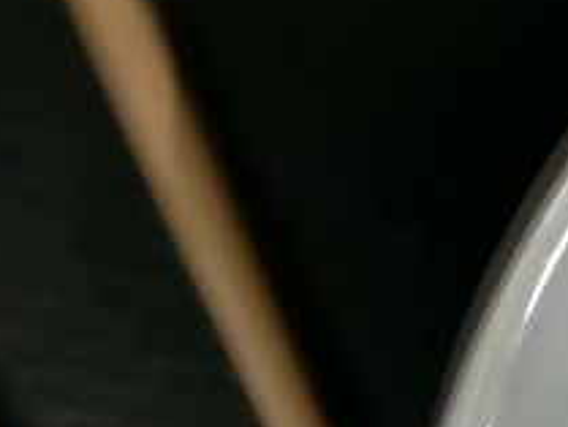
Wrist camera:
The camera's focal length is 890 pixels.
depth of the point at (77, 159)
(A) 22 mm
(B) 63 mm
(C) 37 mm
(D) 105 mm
D
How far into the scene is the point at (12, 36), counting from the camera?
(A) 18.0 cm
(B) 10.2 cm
B
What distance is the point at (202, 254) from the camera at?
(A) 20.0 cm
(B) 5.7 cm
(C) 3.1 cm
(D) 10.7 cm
D
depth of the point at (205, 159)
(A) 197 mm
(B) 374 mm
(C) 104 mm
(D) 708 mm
C
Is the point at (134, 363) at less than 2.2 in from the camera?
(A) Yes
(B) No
B
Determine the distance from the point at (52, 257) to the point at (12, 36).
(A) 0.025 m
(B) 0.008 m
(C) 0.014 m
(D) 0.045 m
A
